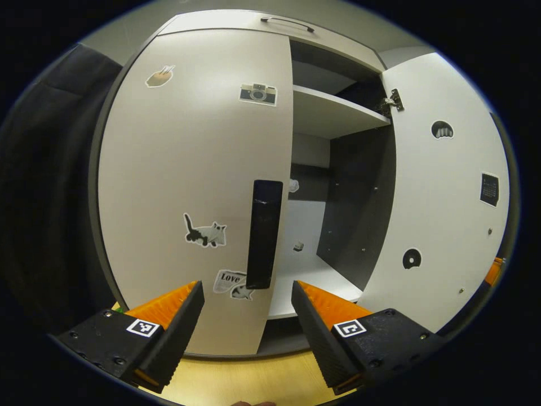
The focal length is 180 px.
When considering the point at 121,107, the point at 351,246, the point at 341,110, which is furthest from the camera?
the point at 351,246

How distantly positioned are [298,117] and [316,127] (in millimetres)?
70

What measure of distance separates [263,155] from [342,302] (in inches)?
7.03

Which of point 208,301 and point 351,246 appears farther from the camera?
point 351,246

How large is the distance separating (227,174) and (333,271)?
46.0cm

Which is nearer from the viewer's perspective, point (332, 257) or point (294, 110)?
point (294, 110)

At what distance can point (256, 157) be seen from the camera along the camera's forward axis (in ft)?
0.639

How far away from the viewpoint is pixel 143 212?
0.169m

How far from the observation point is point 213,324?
22.3 centimetres

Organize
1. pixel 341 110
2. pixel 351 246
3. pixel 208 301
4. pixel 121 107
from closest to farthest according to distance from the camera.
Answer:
1. pixel 121 107
2. pixel 208 301
3. pixel 341 110
4. pixel 351 246

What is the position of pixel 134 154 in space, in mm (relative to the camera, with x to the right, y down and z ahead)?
(-151, -64, 154)

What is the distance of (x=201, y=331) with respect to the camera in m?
0.221

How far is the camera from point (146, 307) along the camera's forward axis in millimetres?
78

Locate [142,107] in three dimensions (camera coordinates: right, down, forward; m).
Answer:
(-0.146, -0.131, 0.144)

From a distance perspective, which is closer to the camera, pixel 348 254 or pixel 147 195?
pixel 147 195

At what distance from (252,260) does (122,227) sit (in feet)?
0.545

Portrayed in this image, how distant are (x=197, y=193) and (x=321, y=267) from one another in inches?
18.39

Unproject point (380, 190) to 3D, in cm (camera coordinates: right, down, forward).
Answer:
(23.9, -3.1, 33.6)

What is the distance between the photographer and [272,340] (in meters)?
0.346

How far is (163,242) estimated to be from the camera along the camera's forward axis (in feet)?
0.595

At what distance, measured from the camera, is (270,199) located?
17.1 centimetres

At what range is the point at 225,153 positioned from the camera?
0.605 ft

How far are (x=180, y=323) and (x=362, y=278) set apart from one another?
16.96 inches
